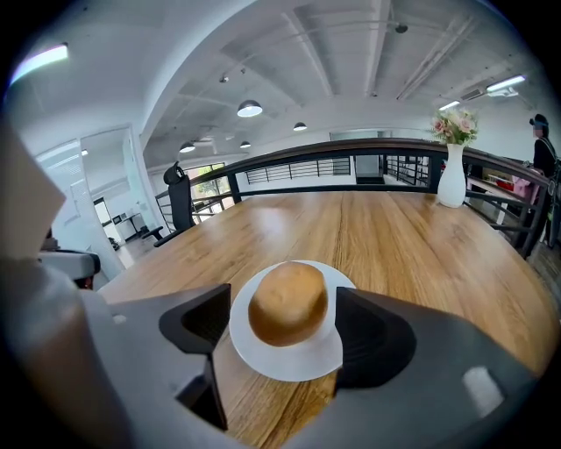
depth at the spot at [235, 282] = 19.8 cm
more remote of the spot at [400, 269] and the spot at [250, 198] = the spot at [250, 198]
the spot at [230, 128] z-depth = 486.3 cm
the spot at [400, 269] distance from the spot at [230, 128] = 673.6 cm
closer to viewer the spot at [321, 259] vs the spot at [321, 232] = the spot at [321, 259]
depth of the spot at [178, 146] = 389.2 cm
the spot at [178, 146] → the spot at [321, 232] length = 616.5 cm
